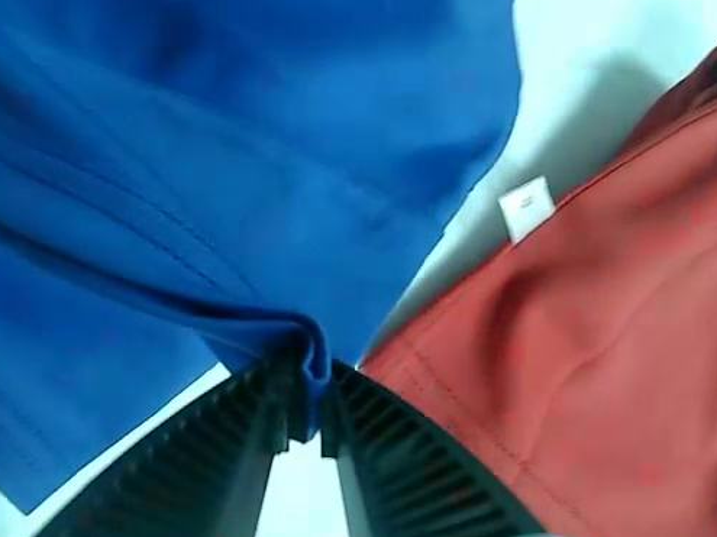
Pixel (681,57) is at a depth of 22.7 cm.
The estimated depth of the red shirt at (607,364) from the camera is 21.6 cm.
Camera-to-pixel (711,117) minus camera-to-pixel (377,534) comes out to 10.3 cm.
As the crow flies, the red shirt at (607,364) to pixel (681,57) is 10.8 cm.
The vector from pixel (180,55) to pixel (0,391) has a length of 10.5 cm.
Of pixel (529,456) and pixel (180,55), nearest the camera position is pixel (180,55).
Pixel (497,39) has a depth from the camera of 19.9 cm.
